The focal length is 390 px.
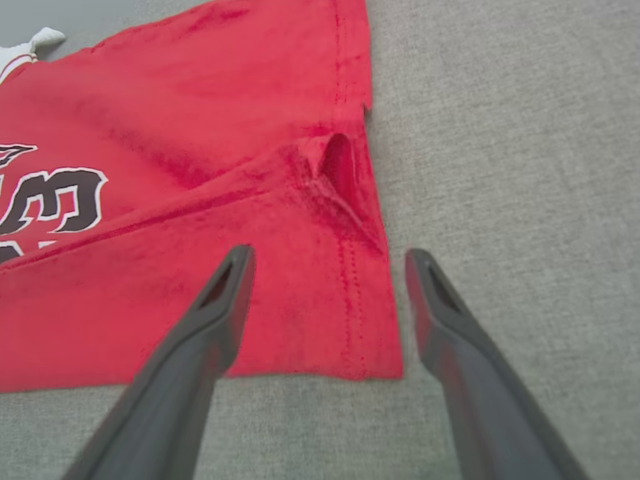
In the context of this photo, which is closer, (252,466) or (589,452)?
(589,452)

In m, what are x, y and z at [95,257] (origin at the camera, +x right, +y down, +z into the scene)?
(-0.102, 0.008, 0.178)

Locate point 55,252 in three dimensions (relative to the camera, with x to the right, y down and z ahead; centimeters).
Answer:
(-12.6, 0.6, 18.6)

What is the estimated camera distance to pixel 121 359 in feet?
0.537

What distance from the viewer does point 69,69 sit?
0.268 m

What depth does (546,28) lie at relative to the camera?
0.524ft

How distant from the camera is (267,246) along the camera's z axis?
156mm

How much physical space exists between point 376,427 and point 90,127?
0.225 m

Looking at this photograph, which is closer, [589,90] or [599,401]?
[599,401]

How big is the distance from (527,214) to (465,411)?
85 mm

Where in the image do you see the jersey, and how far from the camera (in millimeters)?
(145, 137), 198 millimeters

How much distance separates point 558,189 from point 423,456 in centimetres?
9.8

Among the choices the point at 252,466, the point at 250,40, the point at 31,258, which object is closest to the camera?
the point at 252,466

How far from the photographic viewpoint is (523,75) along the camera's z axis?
0.153 metres

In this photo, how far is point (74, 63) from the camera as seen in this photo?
274 millimetres

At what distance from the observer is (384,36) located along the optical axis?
188mm

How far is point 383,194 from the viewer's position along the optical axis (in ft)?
0.492

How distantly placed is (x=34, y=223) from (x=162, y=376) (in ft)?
0.621
